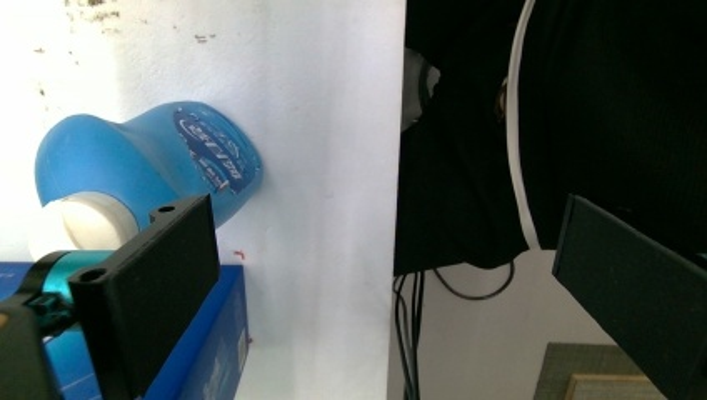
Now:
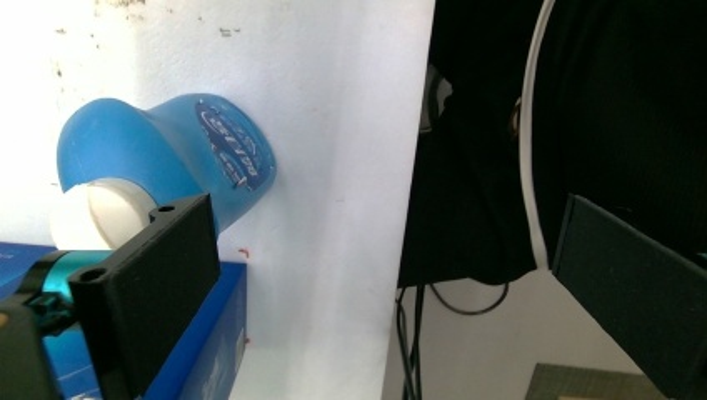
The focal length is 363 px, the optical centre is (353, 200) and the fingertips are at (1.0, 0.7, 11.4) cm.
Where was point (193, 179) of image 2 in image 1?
[170, 187]
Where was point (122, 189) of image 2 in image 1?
[97, 202]
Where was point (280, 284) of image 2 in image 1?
[278, 283]
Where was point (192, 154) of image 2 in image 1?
[169, 162]
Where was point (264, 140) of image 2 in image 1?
[248, 143]
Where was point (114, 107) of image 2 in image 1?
[86, 122]
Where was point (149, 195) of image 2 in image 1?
[124, 206]
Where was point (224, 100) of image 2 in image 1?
[205, 106]
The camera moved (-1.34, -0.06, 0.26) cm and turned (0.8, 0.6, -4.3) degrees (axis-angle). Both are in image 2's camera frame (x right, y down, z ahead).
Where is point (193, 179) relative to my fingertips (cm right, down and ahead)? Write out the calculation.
Match in image 1: (170, 187)
Lens distortion: small
Corrected for the turn = (170, 187) rotated by (-0.8, -0.6, 4.3) degrees = (167, 178)
Disparity in x = 167 - 193 = -26 px
Pixels from centre = 167 - 353 = -186 px
Depth = (focal length * move right - pixels from centre * move ahead) / disparity = (363 * (-1.34) - (-186) * 0.26) / (-26) = (-486.42 - (-48.36)) / (-26) = -438.06 / (-26) = 16.8 cm
Right of the camera = (x - centre x) * depth / focal length = (193 - 353) * 16.8 / 363 = -7.4 cm
Down from the camera = (y - centre y) * depth / focal length = (179 - 200) * 16.8 / 363 = -1.0 cm
Offset = (right, down, depth) - fingertips = (-7.4, -1.0, 16.8) - (1.0, 0.7, 11.4) = (-8.4, -1.7, 5.4) cm
Between the fingers? no
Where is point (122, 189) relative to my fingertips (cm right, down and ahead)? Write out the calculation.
Match in image 1: (97, 202)
Lens distortion: small
Corrected for the turn = (97, 202) rotated by (-0.8, -0.6, 4.3) degrees = (92, 188)
Disparity in x = 92 - 122 = -30 px
Pixels from centre = 92 - 353 = -261 px
Depth = (focal length * move right - pixels from centre * move ahead) / disparity = (363 * (-1.34) - (-261) * 0.26) / (-30) = (-486.42 - (-67.86)) / (-30) = -418.56 / (-30) = 14.0 cm
Right of the camera = (x - centre x) * depth / focal length = (122 - 353) * 14.0 / 363 = -8.9 cm
Down from the camera = (y - centre y) * depth / focal length = (189 - 200) * 14.0 / 363 = -0.4 cm
Offset = (right, down, depth) - fingertips = (-8.9, -0.4, 14.0) - (1.0, 0.7, 11.4) = (-9.9, -1.1, 2.6) cm
Between the fingers? no
